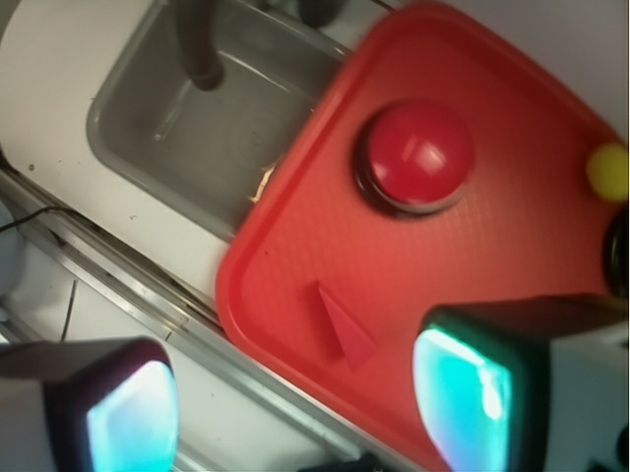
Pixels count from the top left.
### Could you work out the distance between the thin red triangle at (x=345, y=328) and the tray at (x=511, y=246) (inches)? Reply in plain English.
~6 inches

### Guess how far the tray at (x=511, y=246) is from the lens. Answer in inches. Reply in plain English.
9 inches or so.

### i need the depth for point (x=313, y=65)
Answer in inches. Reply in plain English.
Maybe 10 inches.

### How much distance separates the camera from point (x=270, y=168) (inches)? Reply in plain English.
Somewhere near 10 inches.

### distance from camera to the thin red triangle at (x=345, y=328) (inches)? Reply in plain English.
The thin red triangle at (x=345, y=328) sits about 9 inches away.

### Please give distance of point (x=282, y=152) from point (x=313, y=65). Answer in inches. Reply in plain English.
approx 3 inches

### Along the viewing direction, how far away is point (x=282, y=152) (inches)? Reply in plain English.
That's 10 inches.

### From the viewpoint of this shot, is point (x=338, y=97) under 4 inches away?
no

